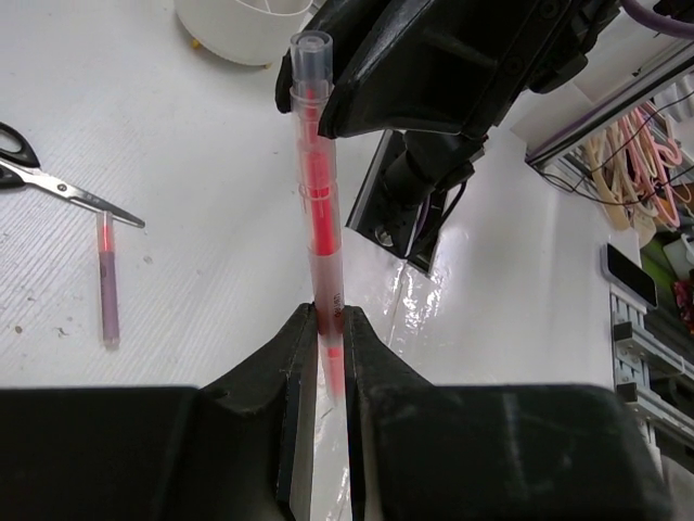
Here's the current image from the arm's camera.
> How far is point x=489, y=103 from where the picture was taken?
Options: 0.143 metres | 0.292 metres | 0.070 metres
0.143 metres
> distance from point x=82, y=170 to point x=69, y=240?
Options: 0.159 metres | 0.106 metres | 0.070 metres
0.070 metres
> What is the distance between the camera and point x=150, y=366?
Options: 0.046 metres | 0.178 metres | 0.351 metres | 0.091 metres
0.351 metres
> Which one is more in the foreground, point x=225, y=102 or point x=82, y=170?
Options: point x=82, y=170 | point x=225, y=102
point x=82, y=170
